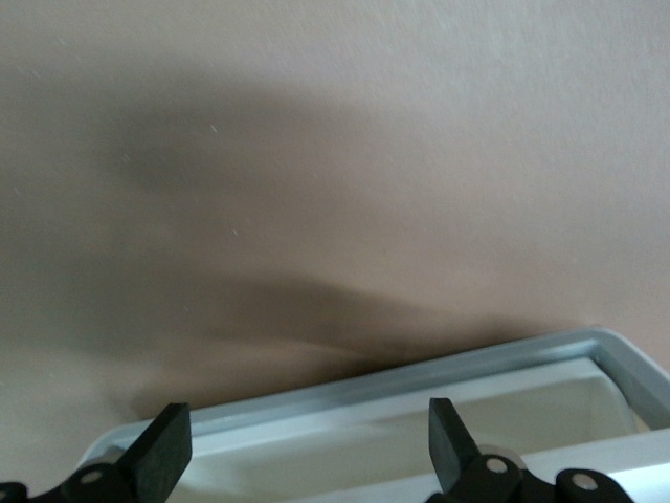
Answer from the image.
[request] how far away is the spot at (49, 119) from the camera in this shot
[A] 16.2 cm [B] 8.6 cm [C] 30.6 cm [D] 57.8 cm
[reply] [A] 16.2 cm
[request] how far away is the spot at (416, 138) from the camera in this shot
[A] 7.1 cm [B] 25.5 cm [C] 10.9 cm [D] 16.7 cm
[reply] [D] 16.7 cm
[request] how far away is the spot at (616, 328) from the camera in this shot
[A] 21.1 cm [B] 14.9 cm [C] 30.0 cm [D] 10.5 cm
[reply] [A] 21.1 cm
[request] how far away is the spot at (62, 329) from the camera in this shot
[A] 20.6 cm [B] 12.8 cm [C] 33.3 cm
[reply] [A] 20.6 cm
[request] how far away is the spot at (130, 238) from the camera in this shot
[A] 18.5 cm [B] 35.7 cm [C] 68.9 cm [D] 133.2 cm
[reply] [A] 18.5 cm
[request] how far away is the spot at (338, 386) from the camera in this shot
[A] 33.7 cm [B] 13.1 cm [C] 53.9 cm [D] 21.0 cm
[reply] [D] 21.0 cm
